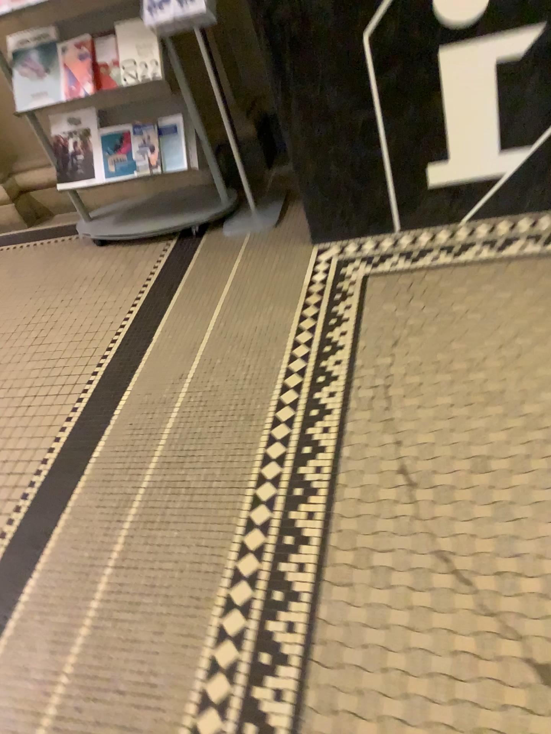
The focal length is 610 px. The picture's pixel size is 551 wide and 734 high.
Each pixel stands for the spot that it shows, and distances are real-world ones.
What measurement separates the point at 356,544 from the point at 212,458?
464 millimetres

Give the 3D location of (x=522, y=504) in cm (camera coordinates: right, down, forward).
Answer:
(50, 29, 122)

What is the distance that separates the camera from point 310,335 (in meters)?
1.80

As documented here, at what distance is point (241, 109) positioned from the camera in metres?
2.72

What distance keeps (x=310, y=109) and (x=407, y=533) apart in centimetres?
129

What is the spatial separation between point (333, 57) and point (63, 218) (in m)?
1.68

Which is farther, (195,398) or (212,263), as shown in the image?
(212,263)

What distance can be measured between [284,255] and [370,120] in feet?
1.78

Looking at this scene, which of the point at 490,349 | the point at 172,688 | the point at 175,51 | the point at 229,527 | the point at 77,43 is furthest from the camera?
the point at 175,51

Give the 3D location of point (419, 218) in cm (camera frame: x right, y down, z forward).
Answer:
(48, -47, 202)

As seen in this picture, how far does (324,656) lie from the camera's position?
1.13 m

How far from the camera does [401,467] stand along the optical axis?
4.50ft

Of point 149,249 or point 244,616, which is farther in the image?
point 149,249

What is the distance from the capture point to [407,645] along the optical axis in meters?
1.10

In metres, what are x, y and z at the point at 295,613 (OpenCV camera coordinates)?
(0.04, 0.51, 1.20)

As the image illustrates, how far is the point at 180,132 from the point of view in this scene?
2.34 meters

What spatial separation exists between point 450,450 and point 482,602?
13.8 inches

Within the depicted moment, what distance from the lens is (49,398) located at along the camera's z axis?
1.97 meters

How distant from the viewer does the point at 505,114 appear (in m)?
1.77

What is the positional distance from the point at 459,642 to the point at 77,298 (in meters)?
1.87

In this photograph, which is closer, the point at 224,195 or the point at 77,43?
the point at 77,43

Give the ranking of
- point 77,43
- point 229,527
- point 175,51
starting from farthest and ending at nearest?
point 175,51, point 77,43, point 229,527

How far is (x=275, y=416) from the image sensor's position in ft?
5.26
